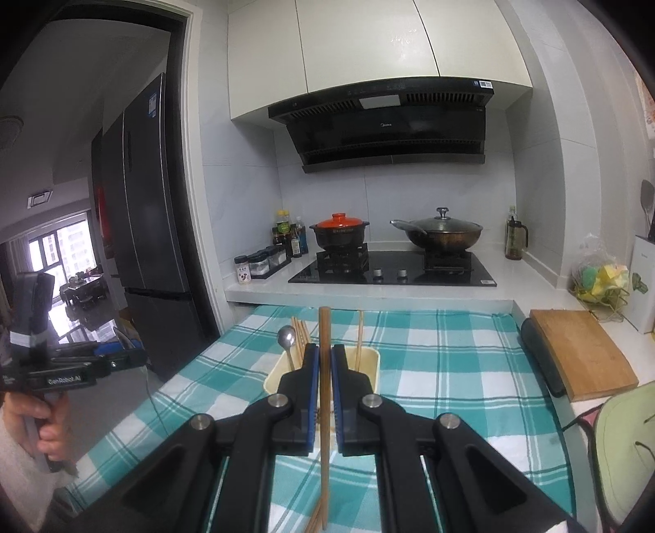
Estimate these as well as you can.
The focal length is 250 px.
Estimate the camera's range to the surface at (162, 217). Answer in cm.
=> 88 cm
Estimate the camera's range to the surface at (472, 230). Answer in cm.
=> 75 cm
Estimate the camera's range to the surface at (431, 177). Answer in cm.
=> 104 cm
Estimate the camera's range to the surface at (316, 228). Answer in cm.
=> 100 cm
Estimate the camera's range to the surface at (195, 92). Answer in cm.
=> 66 cm
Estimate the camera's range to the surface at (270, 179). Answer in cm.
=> 122 cm
